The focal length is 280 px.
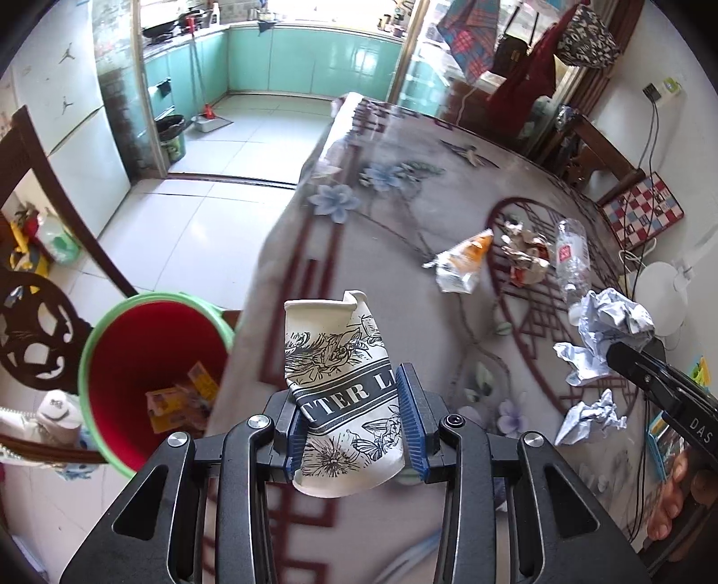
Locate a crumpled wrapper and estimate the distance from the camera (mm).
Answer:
(525, 258), 270 mm

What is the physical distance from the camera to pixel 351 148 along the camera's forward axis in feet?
1.232

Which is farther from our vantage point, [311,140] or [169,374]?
[311,140]

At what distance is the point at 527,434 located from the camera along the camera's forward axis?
65mm

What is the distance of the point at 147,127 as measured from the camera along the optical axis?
0.977 meters

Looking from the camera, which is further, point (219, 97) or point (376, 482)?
point (219, 97)

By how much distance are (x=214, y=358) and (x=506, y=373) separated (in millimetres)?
430

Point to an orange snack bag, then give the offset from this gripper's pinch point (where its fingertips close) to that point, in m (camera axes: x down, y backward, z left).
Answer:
(462, 262), offset (-0.067, -0.129, -0.108)

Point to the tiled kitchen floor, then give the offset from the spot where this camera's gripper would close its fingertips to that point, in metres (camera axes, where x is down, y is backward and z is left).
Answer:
(202, 202), offset (-0.522, -1.098, 0.796)

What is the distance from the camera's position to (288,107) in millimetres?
1892

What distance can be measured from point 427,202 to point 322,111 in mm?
2162

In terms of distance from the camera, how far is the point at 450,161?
42.1 cm

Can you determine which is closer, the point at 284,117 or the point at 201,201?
the point at 201,201

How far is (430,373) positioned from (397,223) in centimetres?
17.5

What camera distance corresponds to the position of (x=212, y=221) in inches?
46.45

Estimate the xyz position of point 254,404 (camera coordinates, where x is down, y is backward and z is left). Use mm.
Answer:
(84, -190, 77)

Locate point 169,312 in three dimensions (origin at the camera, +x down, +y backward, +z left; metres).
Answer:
(0.023, -0.309, 0.247)

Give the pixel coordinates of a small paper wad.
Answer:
[590, 415]

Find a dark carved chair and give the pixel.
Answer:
[26, 324]

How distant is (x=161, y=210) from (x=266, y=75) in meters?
1.693

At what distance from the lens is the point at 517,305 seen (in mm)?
288

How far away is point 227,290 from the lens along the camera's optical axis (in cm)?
102.8

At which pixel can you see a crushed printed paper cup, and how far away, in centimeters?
(337, 359), 10.7 centimeters
